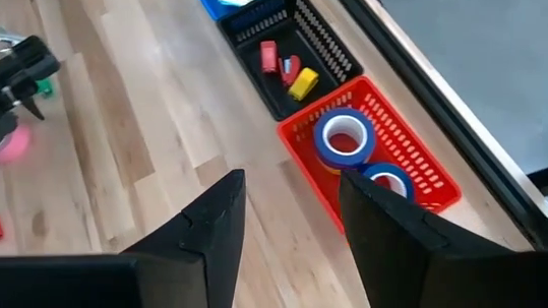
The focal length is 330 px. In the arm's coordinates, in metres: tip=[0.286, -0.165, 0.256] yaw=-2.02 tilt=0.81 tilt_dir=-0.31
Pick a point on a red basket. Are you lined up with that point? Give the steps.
Red basket: pixel (412, 171)
Spot straight below the gripper: (310, 247)
Error right in the picture ≈ 0.113 m
Error up in the picture ≈ 0.074 m
Picture right, in the arm's axes = (cos(yaw), sin(yaw)) = (cos(-2.02), sin(-2.02)) = (-0.434, -0.901)
Picture up, in the arm's axes = (-sin(yaw), cos(yaw)) = (0.901, -0.434)
Move = error right · picture right + error up · picture up = 0.113 · (-0.434, -0.901) + 0.074 · (0.901, -0.434) = (0.018, -0.134) m
Target = tip + move = (0.286, -0.165) + (0.018, -0.134) = (0.304, -0.299) m
Distance to move = √(0.018² + (-0.134)²) = 0.135 m
Lined up (within 0.02 m)? 0.135 ≥ 0.02, so no
